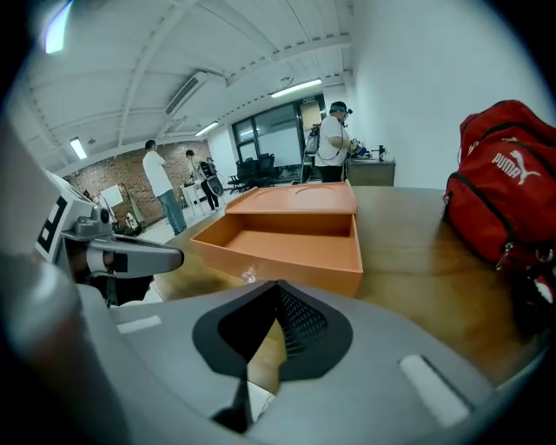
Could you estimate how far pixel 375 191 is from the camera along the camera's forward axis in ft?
1.348

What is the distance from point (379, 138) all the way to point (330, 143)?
2.403 feet

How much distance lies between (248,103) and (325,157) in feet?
12.027

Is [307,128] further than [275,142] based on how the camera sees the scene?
No

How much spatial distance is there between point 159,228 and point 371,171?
15.232 feet

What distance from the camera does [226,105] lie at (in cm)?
298.1

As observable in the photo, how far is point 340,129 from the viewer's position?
122.7 cm

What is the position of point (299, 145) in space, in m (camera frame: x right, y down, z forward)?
(0.601, -2.261, 3.680)

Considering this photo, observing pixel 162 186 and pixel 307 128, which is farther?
pixel 307 128

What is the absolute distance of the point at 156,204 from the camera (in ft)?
10.774

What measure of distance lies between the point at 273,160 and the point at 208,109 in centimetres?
248.1

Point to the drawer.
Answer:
(286, 240)

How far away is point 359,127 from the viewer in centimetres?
232.0

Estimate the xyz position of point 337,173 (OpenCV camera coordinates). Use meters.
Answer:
(0.715, -0.573, 1.501)

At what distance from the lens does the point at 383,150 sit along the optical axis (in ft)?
3.810

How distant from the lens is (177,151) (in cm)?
377.4

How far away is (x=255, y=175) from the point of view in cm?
381.4
